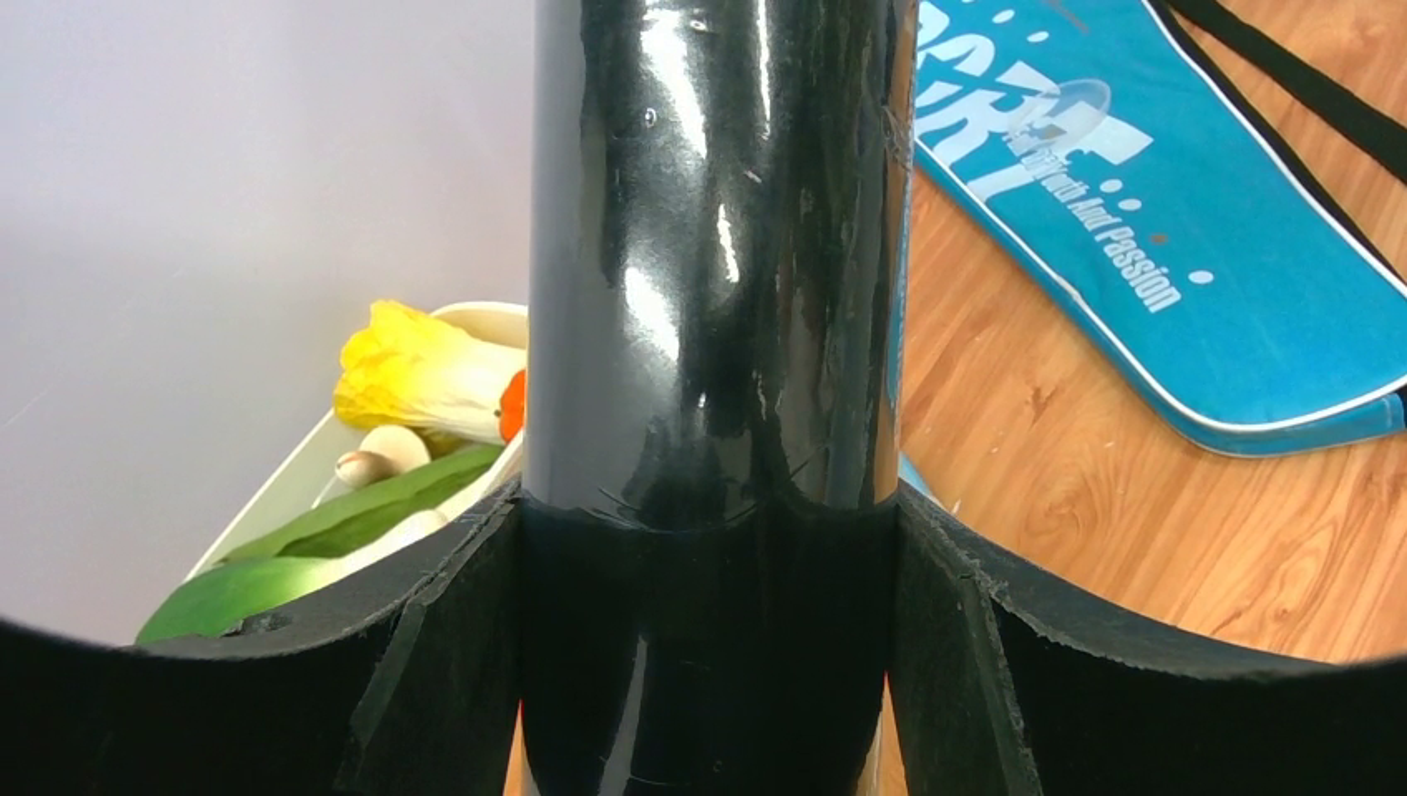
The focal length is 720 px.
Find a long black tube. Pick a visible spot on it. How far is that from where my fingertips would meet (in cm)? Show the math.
Where the fingertips would meet: pixel (709, 489), depth ~ 14.9 cm
Long black tube: pixel (720, 181), depth ~ 9.5 cm
Forward = object depth - fingertip depth = 9.5 - 14.9 = -5.4 cm
Right of the fingertips ~ 0.2 cm
Down from the fingertips ~ -4.7 cm
Straight-line distance = sqrt(forward**2 + right**2 + down**2) = sqrt((-5.4)**2 + 0.2**2 + (-4.7)**2) = 7.2 cm
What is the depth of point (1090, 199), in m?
0.427
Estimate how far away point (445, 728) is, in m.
0.094
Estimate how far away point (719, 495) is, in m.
0.100
